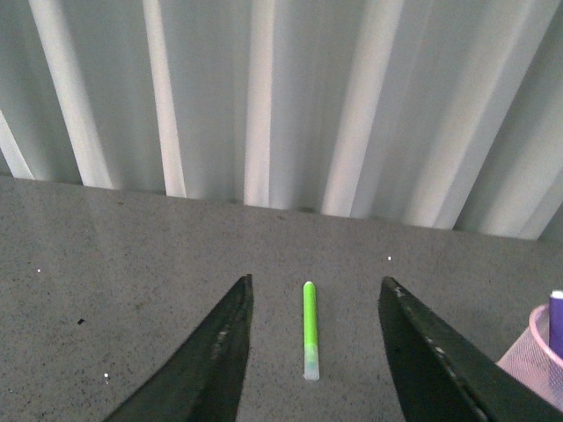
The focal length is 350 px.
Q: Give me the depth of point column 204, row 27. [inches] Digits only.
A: 19.6
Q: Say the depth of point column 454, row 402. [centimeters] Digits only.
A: 6.4
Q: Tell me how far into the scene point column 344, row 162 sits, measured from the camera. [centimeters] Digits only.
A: 57.7
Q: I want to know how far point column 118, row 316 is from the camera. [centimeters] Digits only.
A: 41.9
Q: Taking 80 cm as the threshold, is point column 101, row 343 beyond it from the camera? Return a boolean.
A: False
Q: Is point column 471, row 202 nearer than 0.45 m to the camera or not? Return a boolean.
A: False
